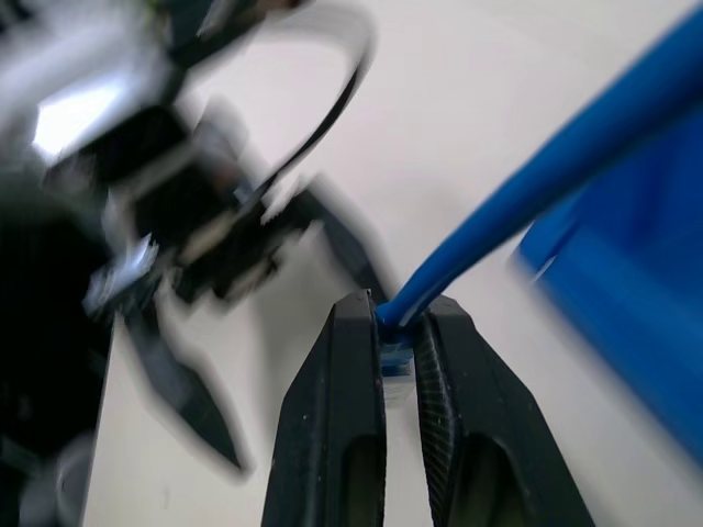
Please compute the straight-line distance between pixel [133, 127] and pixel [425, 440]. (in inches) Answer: roughly 4.4 in
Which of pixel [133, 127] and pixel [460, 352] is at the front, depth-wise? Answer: pixel [460, 352]
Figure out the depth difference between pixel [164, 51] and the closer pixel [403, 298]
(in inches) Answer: roughly 1.8 in
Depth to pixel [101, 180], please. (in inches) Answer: roughly 5.2 in
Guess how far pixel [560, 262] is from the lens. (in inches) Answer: roughly 7.2 in
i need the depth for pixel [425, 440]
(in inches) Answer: roughly 2.9 in
